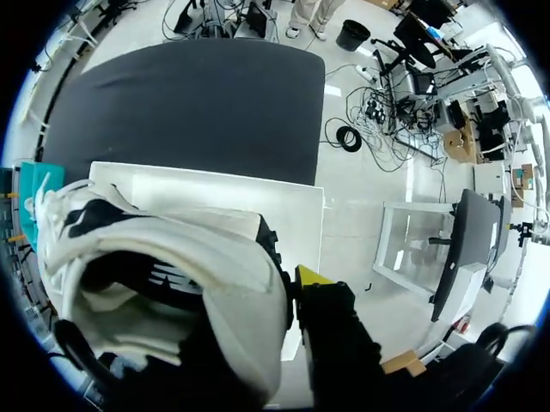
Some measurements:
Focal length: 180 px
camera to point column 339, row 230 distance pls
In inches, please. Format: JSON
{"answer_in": 47.1}

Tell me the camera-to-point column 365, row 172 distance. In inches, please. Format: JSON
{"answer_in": 47.8}

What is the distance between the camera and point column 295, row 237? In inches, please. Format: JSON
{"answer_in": 12.8}

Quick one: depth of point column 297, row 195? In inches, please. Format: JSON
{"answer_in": 13.3}

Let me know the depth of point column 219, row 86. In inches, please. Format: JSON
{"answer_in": 13.1}

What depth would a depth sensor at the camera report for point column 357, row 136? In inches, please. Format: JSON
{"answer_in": 46.8}

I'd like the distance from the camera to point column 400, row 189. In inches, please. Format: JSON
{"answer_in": 50.1}

